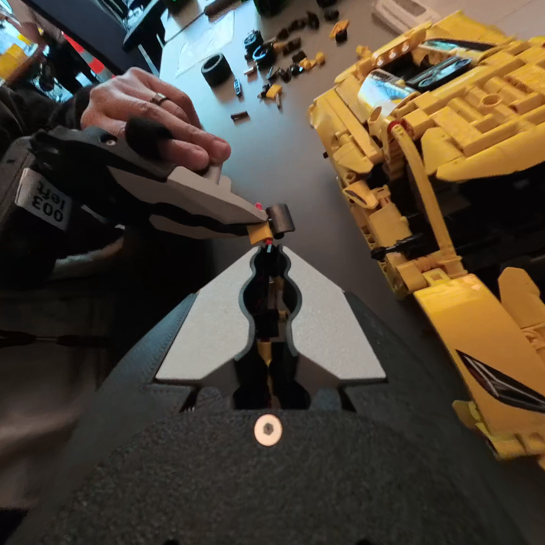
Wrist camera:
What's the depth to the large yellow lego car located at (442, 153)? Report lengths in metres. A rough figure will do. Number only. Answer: 0.10
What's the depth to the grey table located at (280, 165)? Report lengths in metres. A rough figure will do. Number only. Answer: 0.24
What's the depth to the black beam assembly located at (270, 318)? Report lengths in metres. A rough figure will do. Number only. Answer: 0.13
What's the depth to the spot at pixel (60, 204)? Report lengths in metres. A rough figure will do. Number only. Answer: 0.18
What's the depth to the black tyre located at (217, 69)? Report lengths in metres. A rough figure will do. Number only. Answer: 0.34
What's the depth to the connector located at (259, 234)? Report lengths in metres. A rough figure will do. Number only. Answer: 0.15
